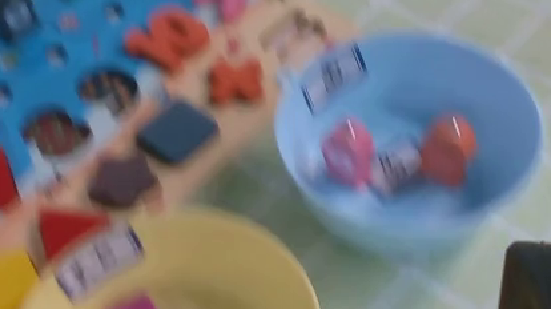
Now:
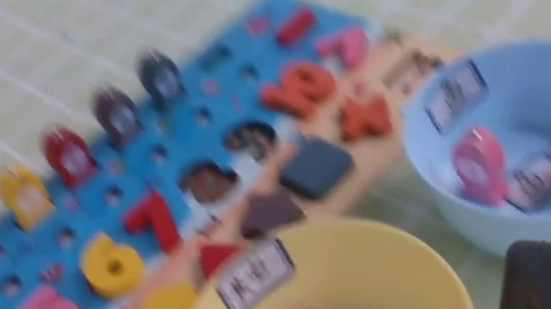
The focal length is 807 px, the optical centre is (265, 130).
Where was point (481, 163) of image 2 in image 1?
[350, 155]
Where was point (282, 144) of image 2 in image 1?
[144, 100]
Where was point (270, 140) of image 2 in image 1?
[131, 93]
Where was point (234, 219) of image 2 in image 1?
[82, 179]
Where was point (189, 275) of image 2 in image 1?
[25, 238]
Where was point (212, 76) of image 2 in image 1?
[72, 9]
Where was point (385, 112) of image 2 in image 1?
[258, 77]
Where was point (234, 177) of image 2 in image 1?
[86, 132]
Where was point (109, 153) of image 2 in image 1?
out of view
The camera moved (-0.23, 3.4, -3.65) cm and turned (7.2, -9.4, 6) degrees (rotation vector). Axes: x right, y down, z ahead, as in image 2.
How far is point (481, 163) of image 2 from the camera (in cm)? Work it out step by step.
Match in image 1: (350, 155)
Lens distortion: small
With the camera's turn undone = (350, 155) rotated by (-7.2, 9.4, -6) degrees = (497, 243)
Parallax in y = 243 - 163 = 80 px
Pixels from centre = 243 - 130 = 113 px
Depth = (focal length * move down - pixels from centre * move ahead) / parallax = (807 * 3.4 - 113 * (-3.65)) / 80 = (2743.8 - (-412.45)) / 80 = 3156.25 / 80 = 39.5 cm
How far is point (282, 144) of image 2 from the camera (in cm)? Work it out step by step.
Match in image 1: (144, 100)
Lens distortion: small
With the camera's turn undone = (144, 100) rotated by (-7.2, 9.4, -6) degrees = (280, 207)
Parallax in y = 207 - 144 = 63 px
Pixels from centre = 207 - 130 = 77 px
Depth = (focal length * move down - pixels from centre * move ahead) / parallax = (807 * 3.4 - 77 * (-3.65)) / 63 = (2743.8 - (-281.05)) / 63 = 3024.85 / 63 = 48.0 cm
